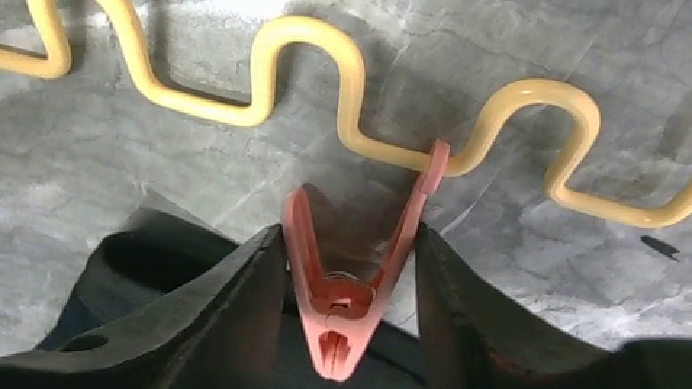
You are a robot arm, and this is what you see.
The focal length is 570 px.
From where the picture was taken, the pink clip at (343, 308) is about 5.8 in away.
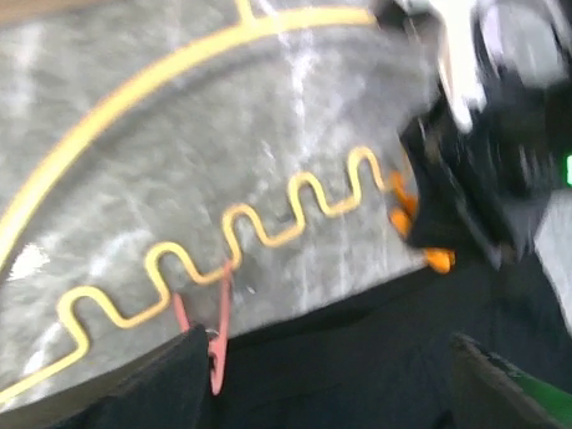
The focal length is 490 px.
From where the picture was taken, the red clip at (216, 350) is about 11.2 in away.
